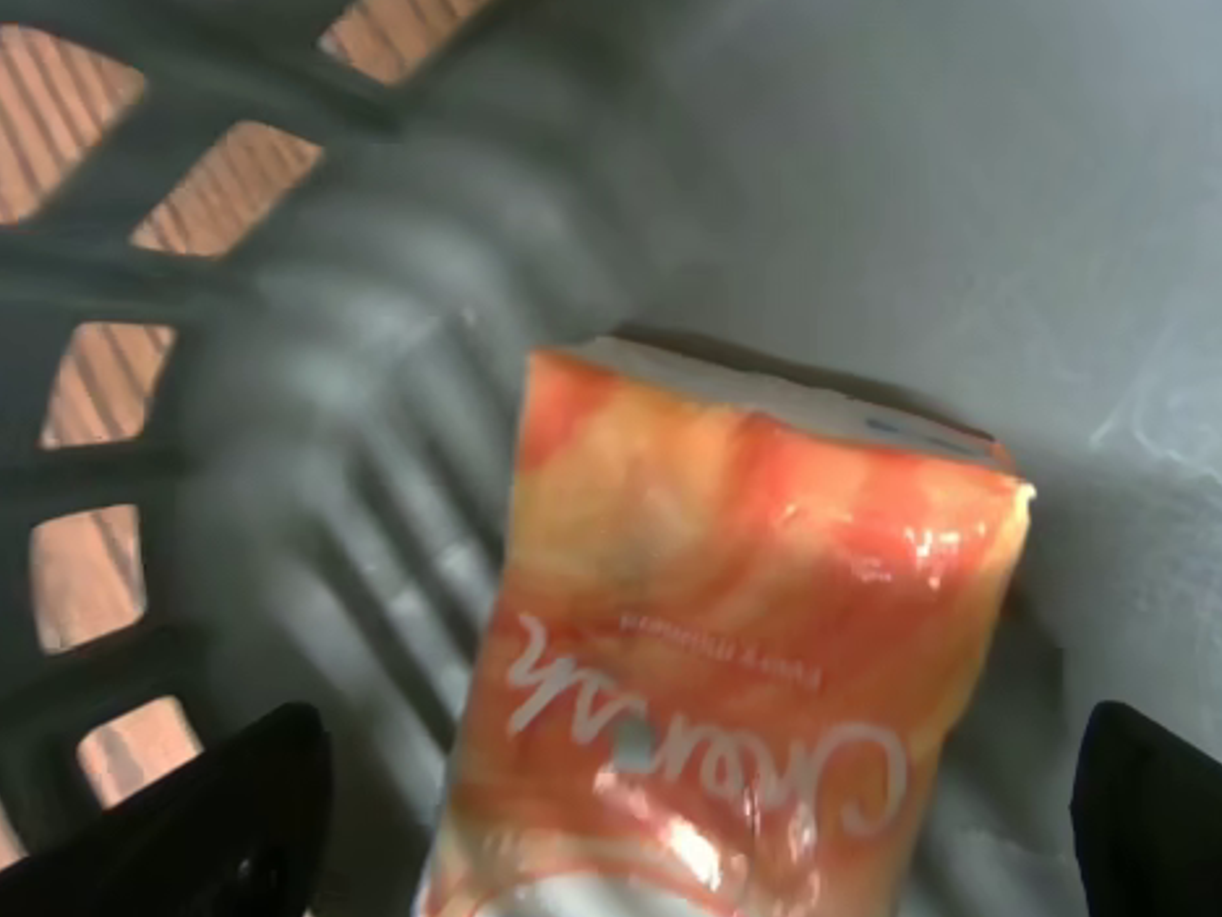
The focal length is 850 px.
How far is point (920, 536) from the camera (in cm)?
7.6
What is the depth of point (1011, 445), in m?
0.102
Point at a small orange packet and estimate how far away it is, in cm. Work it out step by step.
Position in the image: (766, 531)
Edges: (492, 623), (957, 720)
Size in the image = sqrt((957 - 492)^2 + (720 - 623)^2) = 475 px
True size ≈ 4.6 cm
Depth = focal length * true size / size in the image = 850 * 4.6 / 475 = 8.2 cm
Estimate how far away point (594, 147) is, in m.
0.107
